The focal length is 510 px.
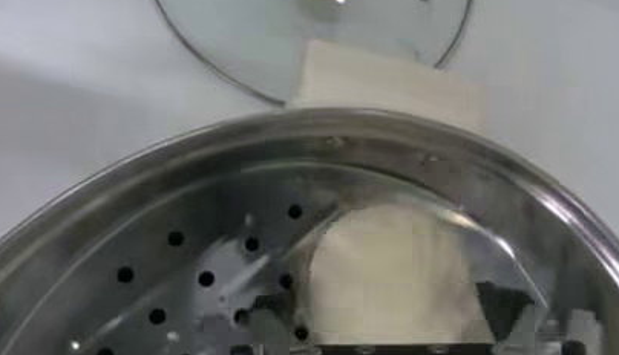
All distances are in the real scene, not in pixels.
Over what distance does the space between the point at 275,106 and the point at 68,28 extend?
15.9 cm

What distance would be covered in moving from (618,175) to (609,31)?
14.5 centimetres

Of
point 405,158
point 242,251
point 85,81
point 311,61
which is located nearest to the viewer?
point 311,61

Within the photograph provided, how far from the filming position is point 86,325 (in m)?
0.215

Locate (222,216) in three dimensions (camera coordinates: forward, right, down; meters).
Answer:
(0.252, -0.041, 0.019)

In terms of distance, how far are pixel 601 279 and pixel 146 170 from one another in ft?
0.672

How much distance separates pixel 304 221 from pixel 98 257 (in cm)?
9.4

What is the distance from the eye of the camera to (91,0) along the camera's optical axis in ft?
1.305

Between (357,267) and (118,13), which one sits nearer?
(357,267)

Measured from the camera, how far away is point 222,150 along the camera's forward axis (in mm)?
211

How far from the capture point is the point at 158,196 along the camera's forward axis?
225 millimetres

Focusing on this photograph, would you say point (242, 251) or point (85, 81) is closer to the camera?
point (242, 251)

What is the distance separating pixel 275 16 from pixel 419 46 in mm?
124

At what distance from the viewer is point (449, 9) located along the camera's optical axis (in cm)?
44.2

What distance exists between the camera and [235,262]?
0.842 ft

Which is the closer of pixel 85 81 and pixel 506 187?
pixel 506 187

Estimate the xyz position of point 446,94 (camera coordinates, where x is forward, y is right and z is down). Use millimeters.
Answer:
(200, 56, -34)

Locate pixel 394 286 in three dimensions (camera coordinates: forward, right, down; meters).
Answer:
(0.226, 0.039, 0.050)

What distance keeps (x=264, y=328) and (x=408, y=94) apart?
0.352 feet

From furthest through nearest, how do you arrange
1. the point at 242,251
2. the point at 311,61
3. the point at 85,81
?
1. the point at 85,81
2. the point at 242,251
3. the point at 311,61

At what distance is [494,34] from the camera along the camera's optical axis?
1.461 ft

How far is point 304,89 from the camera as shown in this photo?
206 mm

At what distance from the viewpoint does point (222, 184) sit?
0.782ft
